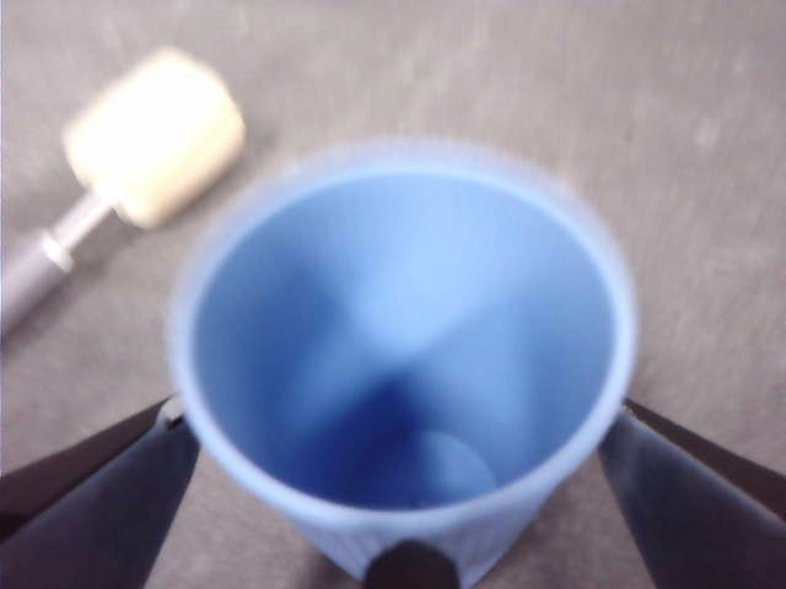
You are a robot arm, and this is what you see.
To pan the camera from the grey handle seen at (39, 263) toward the cup seen at (402, 331), which way should it not turn, right or left?
=> Left
A shout from the camera bounces off each object. Which of the grey handle seen at (39, 263) or the cup seen at (402, 331) sends its echo back slower?
=> The grey handle
Listing the cup seen at (402, 331) and the grey handle seen at (39, 263) by position from left to right, someone accidentally reversed the order. Which ended up last, the grey handle seen at (39, 263) or the cup seen at (402, 331)?
=> The grey handle
